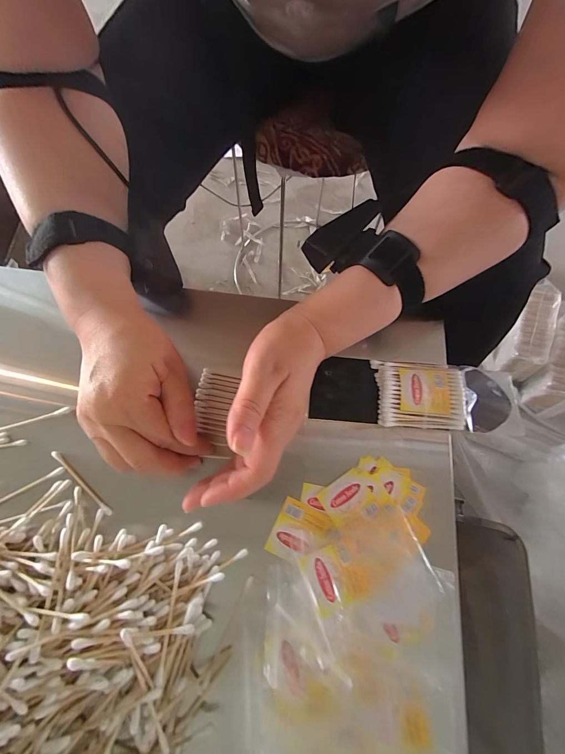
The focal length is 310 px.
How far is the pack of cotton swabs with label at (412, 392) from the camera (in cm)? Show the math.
Edge pixels: (378, 394), (466, 399)
Real size ≈ 8.0 cm
Size in the image = √((466 - 378)² + (399 - 394)²) = 88 px
Distance = focal length · real size / size in the image = 310 · 8.0 / 88 = 28.2 cm
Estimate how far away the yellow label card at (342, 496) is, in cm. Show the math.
Edge pixels: (324, 511), (371, 478)
Real size ≈ 4.6 cm
Size in the image = √((371 - 324)² + (511 - 478)²) = 57 px
Distance = focal length · real size / size in the image = 310 · 4.6 / 57 = 25.0 cm
